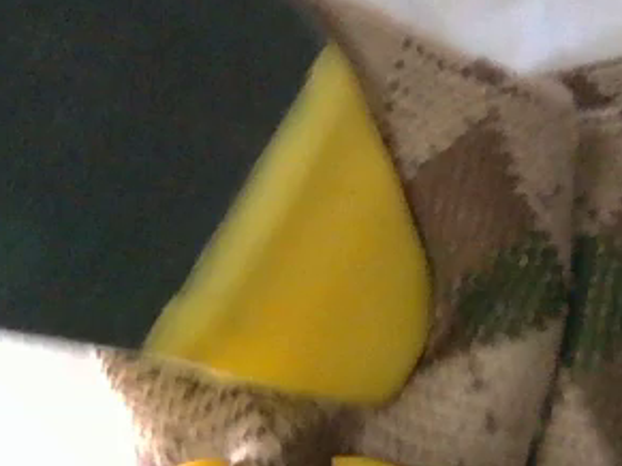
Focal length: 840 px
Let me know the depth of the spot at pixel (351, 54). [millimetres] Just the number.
89
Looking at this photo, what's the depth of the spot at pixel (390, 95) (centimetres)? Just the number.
8.9
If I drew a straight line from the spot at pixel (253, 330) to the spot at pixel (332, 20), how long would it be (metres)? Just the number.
0.034
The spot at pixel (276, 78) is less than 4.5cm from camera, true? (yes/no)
No
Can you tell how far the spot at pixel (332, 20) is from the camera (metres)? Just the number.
0.090
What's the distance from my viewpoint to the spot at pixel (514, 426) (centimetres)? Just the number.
9.3
